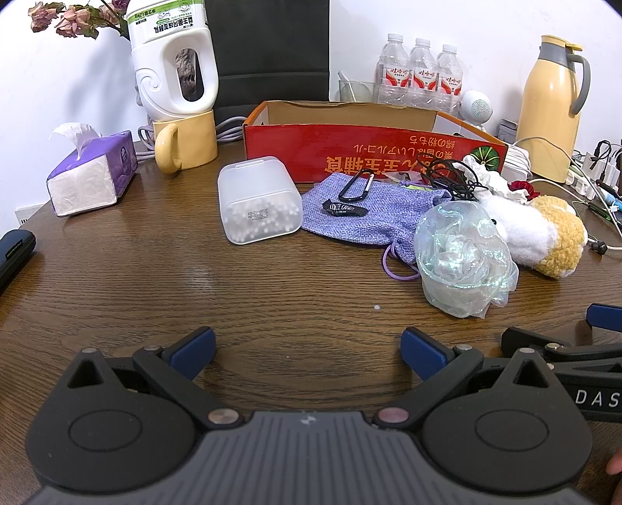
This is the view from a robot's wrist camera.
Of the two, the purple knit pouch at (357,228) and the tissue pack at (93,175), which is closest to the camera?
The purple knit pouch.
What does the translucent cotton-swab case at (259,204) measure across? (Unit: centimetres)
6.3 cm.
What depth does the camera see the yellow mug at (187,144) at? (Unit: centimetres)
35.9 cm.
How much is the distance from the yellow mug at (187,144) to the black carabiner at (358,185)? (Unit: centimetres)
24.7 cm.
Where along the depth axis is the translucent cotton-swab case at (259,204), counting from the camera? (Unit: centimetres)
21.5 cm.
